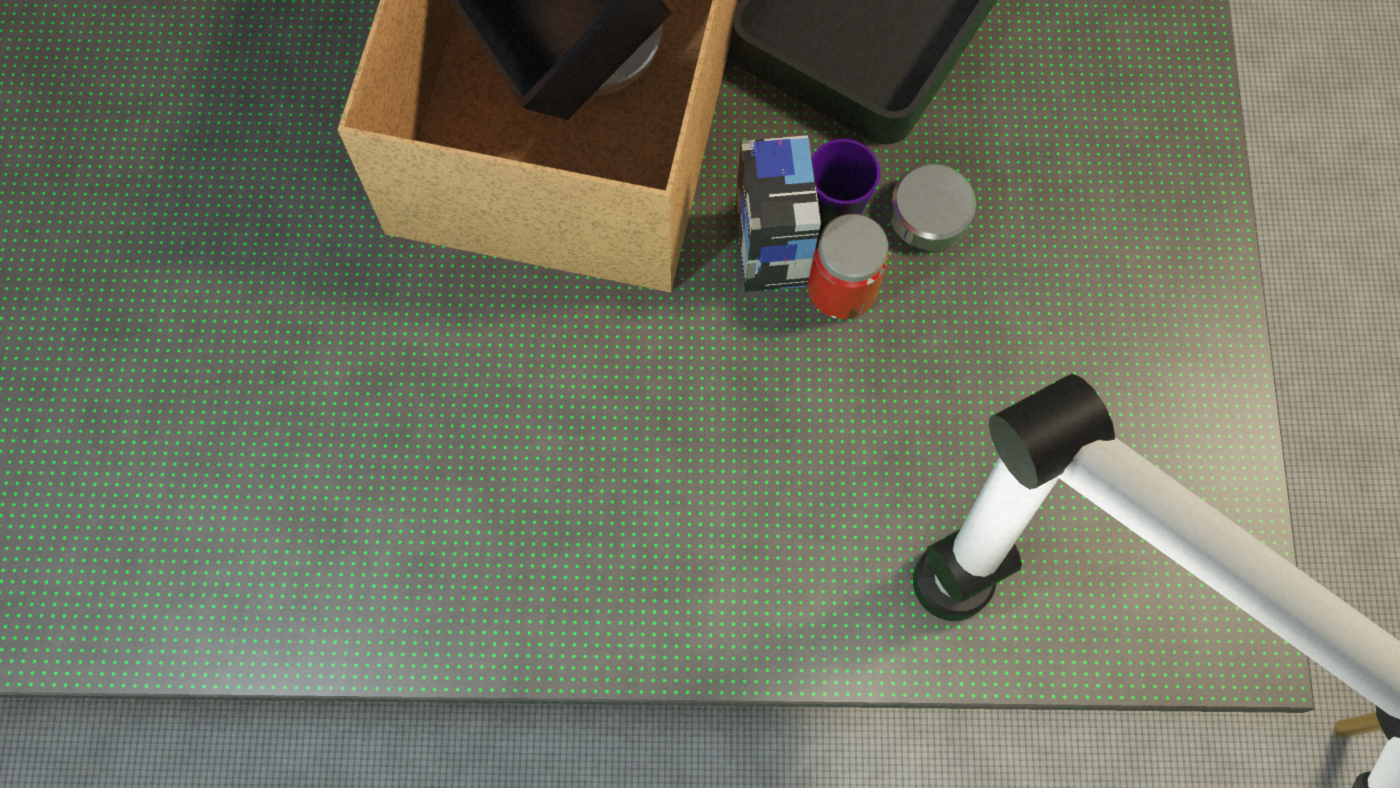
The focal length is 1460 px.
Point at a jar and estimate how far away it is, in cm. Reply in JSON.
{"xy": [848, 266], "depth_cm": 137.4}
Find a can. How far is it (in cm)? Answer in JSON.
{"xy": [932, 206], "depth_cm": 147.6}
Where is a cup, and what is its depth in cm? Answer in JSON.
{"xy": [844, 178], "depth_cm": 148.1}
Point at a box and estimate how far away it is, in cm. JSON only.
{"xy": [776, 212], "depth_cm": 134.2}
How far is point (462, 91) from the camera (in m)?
1.547
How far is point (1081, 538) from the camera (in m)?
1.406
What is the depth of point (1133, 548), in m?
1.403
